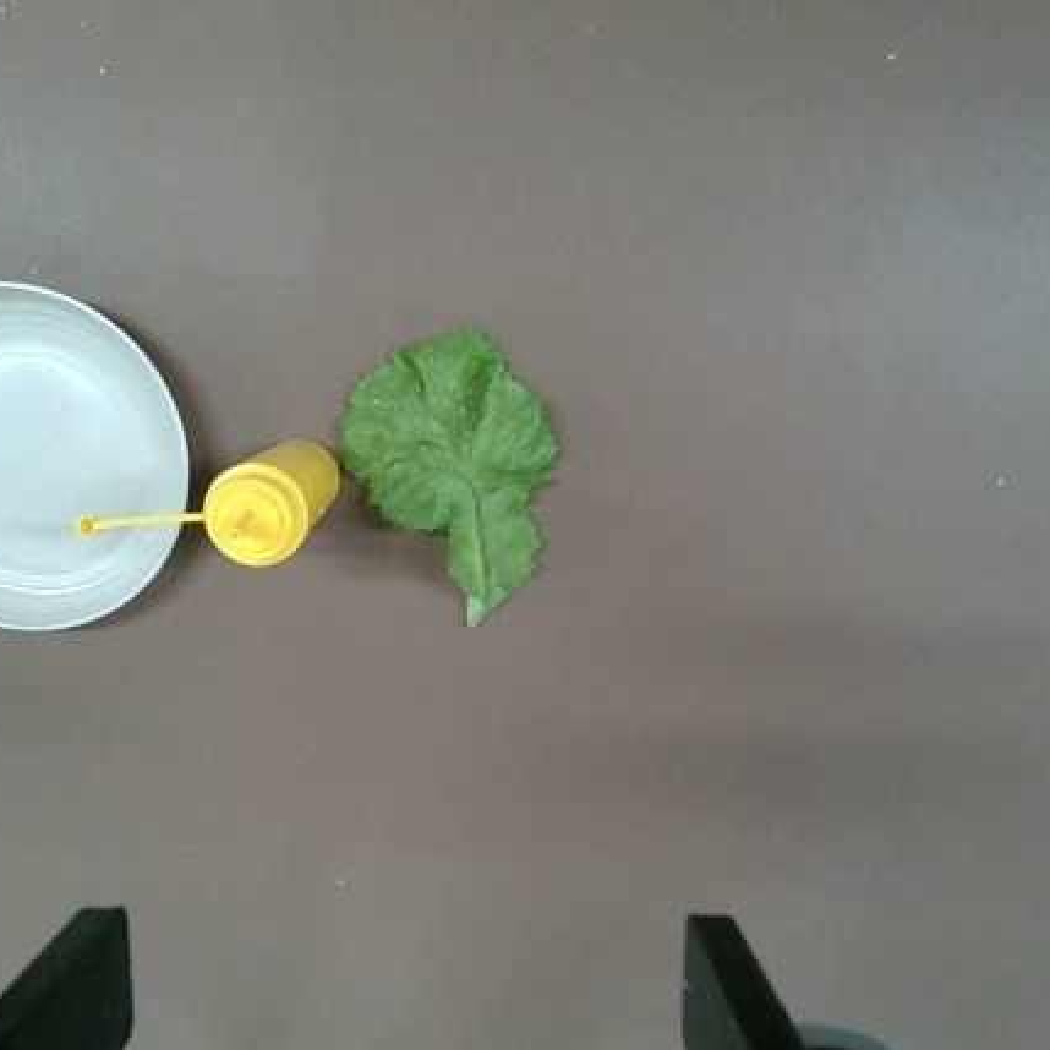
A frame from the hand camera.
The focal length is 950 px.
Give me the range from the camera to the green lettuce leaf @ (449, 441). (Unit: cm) 55.1 centimeters
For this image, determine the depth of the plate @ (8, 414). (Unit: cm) 55.0 centimeters
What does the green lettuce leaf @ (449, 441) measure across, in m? 0.142 meters
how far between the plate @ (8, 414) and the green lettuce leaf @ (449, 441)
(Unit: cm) 25.8 centimeters
